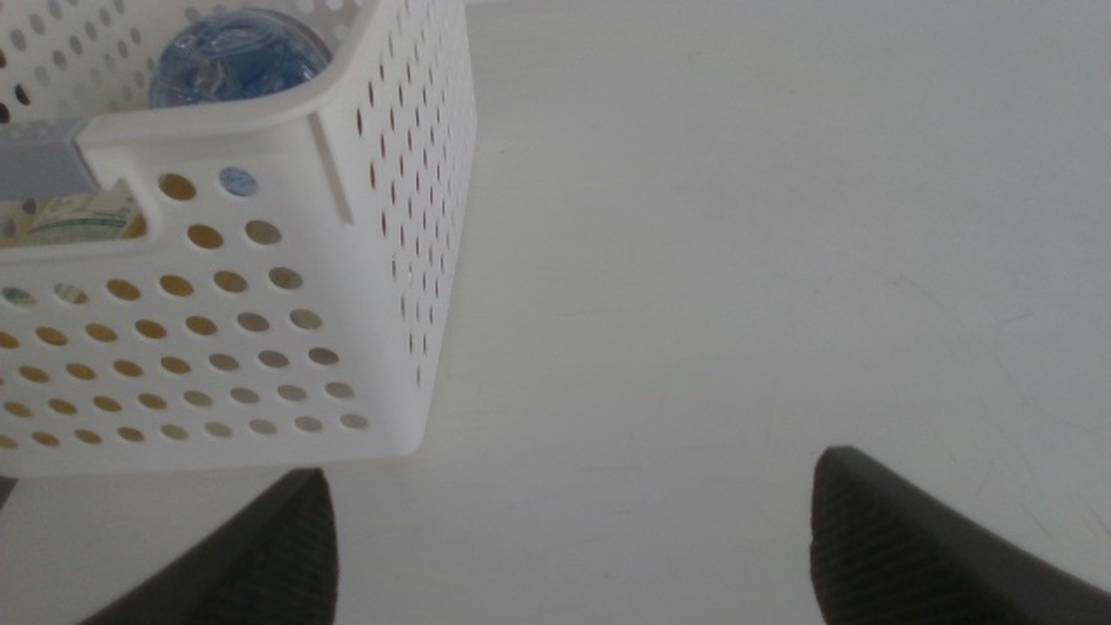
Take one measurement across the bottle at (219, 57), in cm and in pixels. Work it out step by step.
Physical span ≈ 6.8 cm
Edges: (159, 65), (324, 44)
Apparent span = sqrt((324 - 159)^2 + (65 - 44)^2) = 166 px
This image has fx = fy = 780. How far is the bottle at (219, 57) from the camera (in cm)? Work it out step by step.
Distance from the camera = focal length * physical span / apparent span = 780 * 6.8 / 166 = 32.0 cm
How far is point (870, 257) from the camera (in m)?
0.325
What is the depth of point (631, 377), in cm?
28.8
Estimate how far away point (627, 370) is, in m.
0.291
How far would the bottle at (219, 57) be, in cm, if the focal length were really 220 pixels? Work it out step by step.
Distance from the camera = focal length * physical span / apparent span = 220 * 6.8 / 166 = 9.0 cm
